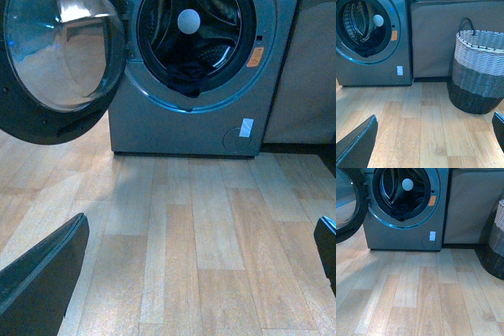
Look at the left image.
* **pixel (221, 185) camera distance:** 103.3 cm.
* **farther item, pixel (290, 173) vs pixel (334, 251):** Pixel (290, 173).
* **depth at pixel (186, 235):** 83.2 cm.
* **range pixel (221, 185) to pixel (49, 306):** 98.3 cm.
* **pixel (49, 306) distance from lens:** 7.8 cm.
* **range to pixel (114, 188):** 99.2 cm.
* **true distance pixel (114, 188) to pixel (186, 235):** 31.7 cm.
